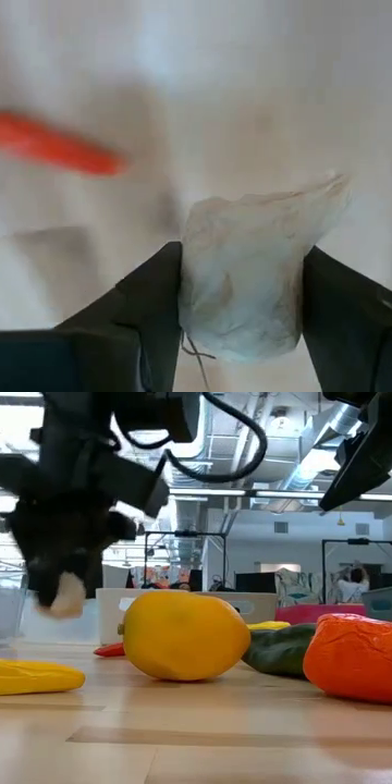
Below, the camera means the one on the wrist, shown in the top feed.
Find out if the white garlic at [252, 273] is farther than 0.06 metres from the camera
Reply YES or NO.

YES.

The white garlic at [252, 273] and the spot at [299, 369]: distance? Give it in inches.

5.0 inches.

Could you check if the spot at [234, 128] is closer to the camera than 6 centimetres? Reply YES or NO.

NO.

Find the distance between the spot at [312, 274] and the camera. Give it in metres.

0.084 metres.

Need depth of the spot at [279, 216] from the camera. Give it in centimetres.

9.2 centimetres.

